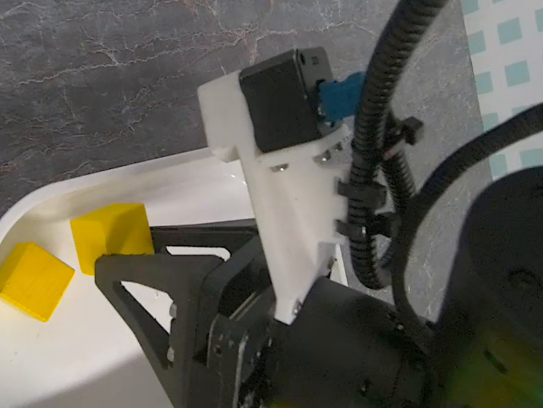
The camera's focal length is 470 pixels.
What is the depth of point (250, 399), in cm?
19.2
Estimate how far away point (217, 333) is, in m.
0.176
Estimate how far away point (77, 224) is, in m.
0.251
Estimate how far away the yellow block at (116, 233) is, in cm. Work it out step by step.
True span ≈ 4.1 cm
Endpoints: (76, 249), (147, 222)
Apparent span = sqrt((147 - 76)^2 + (249 - 222)^2) = 76 px
Distance = focal length * true span / apparent span = 470 * 4.1 / 76 = 25.4 cm
